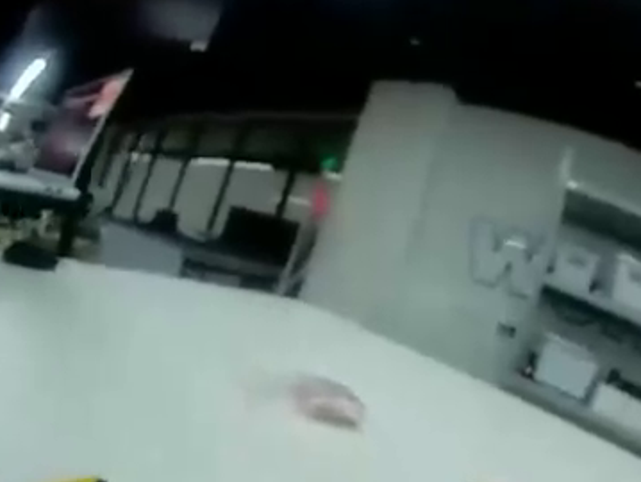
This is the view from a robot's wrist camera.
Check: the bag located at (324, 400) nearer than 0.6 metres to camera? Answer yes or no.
yes
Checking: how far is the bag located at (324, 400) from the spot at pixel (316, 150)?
~3.73 metres
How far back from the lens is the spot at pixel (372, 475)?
~0.26 metres
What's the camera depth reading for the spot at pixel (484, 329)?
~2.40 metres
